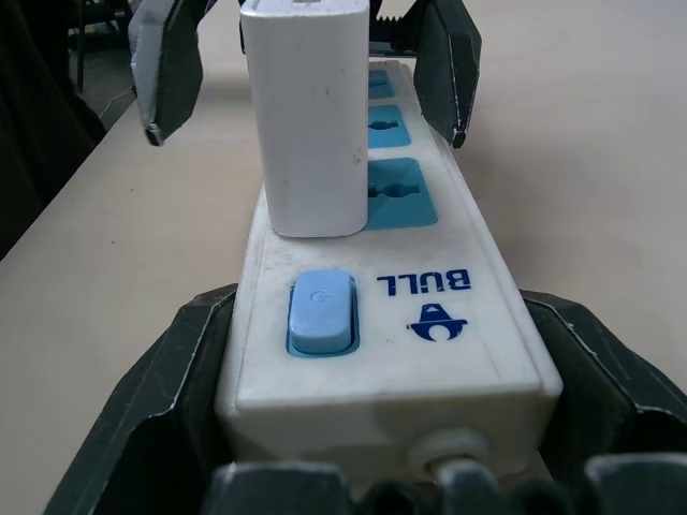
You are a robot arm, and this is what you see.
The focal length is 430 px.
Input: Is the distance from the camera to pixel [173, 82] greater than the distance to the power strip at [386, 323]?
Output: yep
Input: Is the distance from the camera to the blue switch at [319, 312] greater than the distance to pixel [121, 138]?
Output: nope
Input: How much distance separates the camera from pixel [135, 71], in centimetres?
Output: 9.2cm
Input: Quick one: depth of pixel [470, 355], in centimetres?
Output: 6.8cm
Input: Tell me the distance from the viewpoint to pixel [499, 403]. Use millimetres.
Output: 64mm
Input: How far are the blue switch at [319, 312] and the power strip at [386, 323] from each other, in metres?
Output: 0.012m
